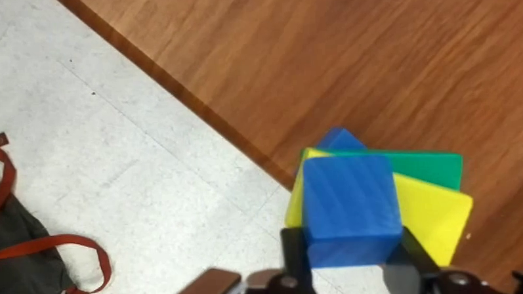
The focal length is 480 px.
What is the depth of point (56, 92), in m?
0.92
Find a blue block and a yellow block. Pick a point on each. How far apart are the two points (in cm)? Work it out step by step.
Blue block: at (350, 210), depth ≈ 16.0 cm
Yellow block: at (434, 205), depth ≈ 16.7 cm
Difference across the image ≈ 3.1 cm
Depth difference = 16.7 − 16.0 = 0.7 cm
Total distance = √(difference across the image² + depth difference²) = √(3.1² + 0.7²) = 3.2 cm
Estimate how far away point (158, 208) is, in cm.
94.3
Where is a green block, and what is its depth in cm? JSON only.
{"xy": [434, 168], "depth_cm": 17.3}
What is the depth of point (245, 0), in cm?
20.6
